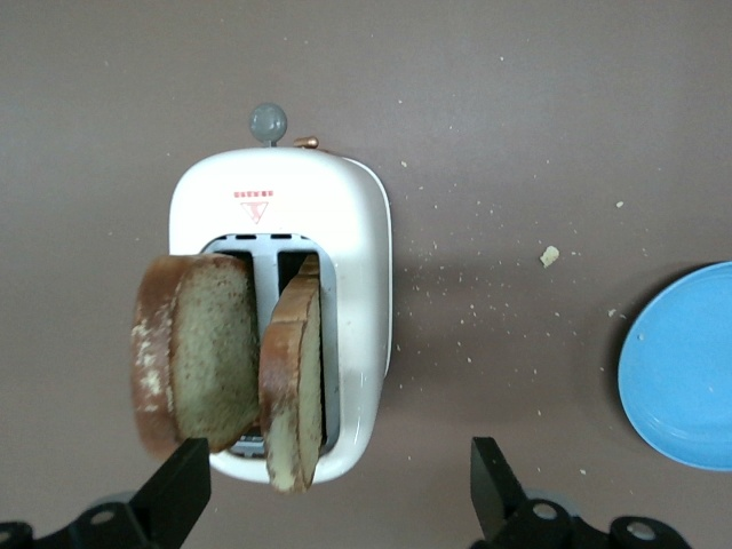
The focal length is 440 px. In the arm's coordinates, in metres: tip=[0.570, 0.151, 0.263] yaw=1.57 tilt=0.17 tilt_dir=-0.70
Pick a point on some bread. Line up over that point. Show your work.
Bread: pixel (291, 418)
Where the gripper would land: (374, 334)
Offset right in the picture ≈ -0.031 m
Offset up in the picture ≈ -0.012 m
Picture right, in the arm's axes = (cos(yaw), sin(yaw)) = (cos(1.57), sin(1.57)) = (0.001, 1.000)
Picture up, in the arm's axes = (-sin(yaw), cos(yaw)) = (-1.000, 0.001)
Move = offset right × picture right + offset up × picture up = -0.031 × (0.001, 1.000) + (-0.012) × (-1.000, 0.001) = (0.012, -0.031) m
Goal = tip + move = (0.570, 0.151) + (0.012, -0.031) = (0.582, 0.120) m
Length of the move = √(0.012² + (-0.031)²) = 0.033 m
Lined up already (within 0.02 m)? 0.033 ≥ 0.02, so no
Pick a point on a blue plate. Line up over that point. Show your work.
Blue plate: pixel (675, 376)
Where the gripper would land: (374, 334)
Offset right in the picture ≈ 0.270 m
Offset up in the picture ≈ -0.090 m
Picture right, in the arm's axes = (cos(yaw), sin(yaw)) = (cos(1.57), sin(1.57)) = (0.001, 1.000)
Picture up, in the arm's axes = (-sin(yaw), cos(yaw)) = (-1.000, 0.001)
Move = offset right × picture right + offset up × picture up = 0.270 × (0.001, 1.000) + (-0.090) × (-1.000, 0.001) = (0.090, 0.270) m
Goal = tip + move = (0.570, 0.151) + (0.090, 0.270) = (0.660, 0.421) m
Length of the move = √(0.090² + 0.270²) = 0.285 m
Lined up already (within 0.02 m)? 0.285 ≥ 0.02, so no
